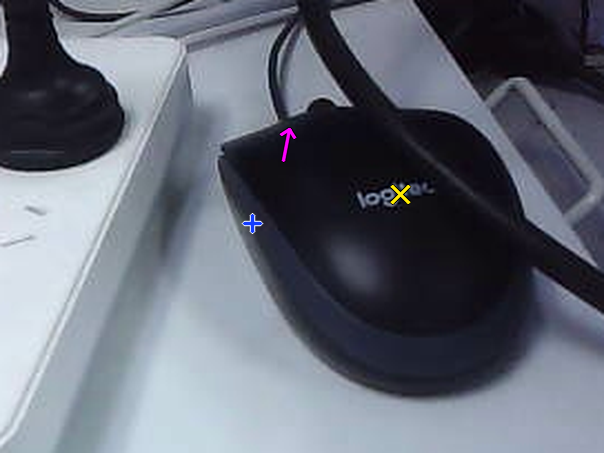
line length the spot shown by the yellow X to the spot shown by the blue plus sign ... 3.9 cm
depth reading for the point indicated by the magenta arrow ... 25.9 cm
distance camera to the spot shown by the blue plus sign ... 24.6 cm
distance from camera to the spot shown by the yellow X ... 22.6 cm
